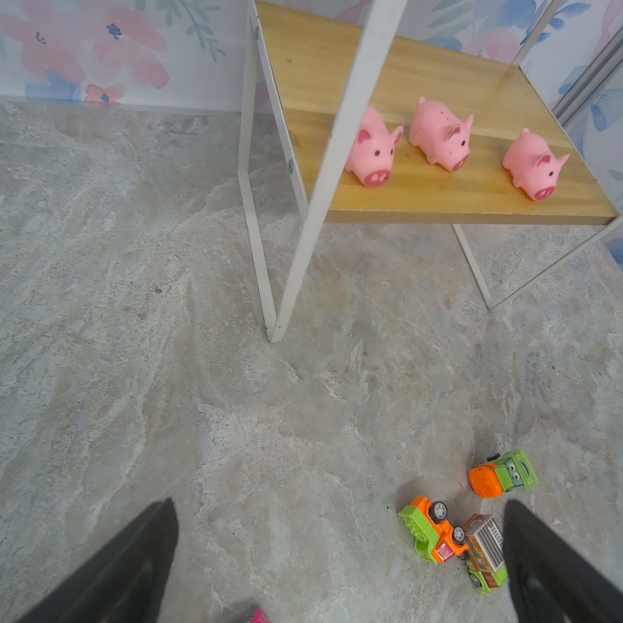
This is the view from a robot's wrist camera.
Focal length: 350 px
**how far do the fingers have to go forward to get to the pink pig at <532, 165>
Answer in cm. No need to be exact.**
21 cm.

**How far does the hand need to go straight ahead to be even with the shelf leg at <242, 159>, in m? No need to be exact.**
0.36 m.

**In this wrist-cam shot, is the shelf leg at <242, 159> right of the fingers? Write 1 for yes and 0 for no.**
0

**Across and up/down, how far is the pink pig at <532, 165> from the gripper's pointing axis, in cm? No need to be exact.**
15 cm right, 7 cm up.

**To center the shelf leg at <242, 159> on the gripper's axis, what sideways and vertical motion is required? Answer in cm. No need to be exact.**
10 cm left, 6 cm up.

